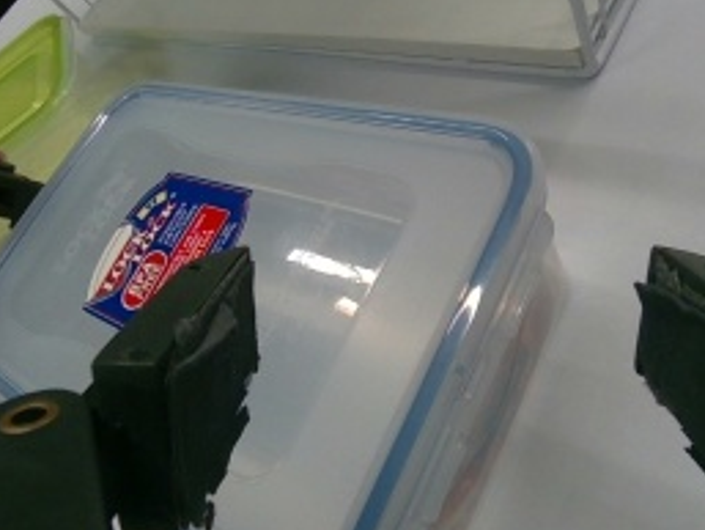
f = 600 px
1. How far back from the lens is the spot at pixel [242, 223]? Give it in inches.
6.7
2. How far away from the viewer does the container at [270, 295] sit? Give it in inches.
6.1
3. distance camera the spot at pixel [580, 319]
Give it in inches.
7.3
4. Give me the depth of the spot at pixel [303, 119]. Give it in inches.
7.1
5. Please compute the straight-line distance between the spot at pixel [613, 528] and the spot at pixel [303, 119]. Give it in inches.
5.7
